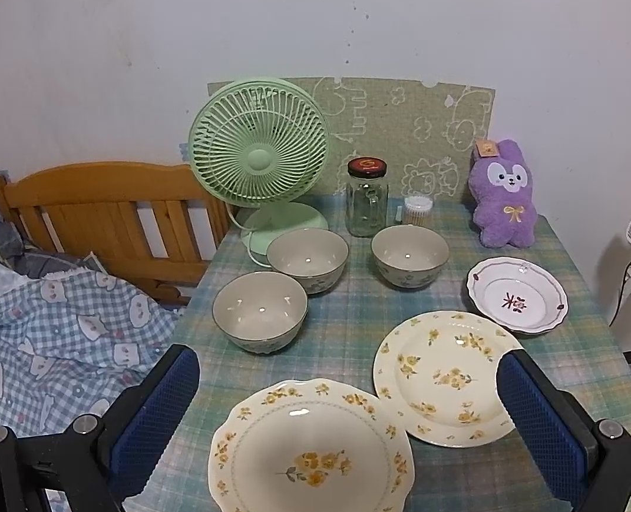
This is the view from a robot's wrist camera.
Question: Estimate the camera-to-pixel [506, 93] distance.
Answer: approx. 60.3 cm

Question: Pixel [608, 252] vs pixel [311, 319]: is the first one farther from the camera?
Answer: yep

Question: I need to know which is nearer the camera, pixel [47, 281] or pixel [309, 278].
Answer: pixel [309, 278]

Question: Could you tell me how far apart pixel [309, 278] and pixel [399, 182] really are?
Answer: approx. 37.2 cm

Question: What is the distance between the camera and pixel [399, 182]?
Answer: approx. 76.5 cm

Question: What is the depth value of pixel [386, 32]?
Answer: approx. 57.5 cm

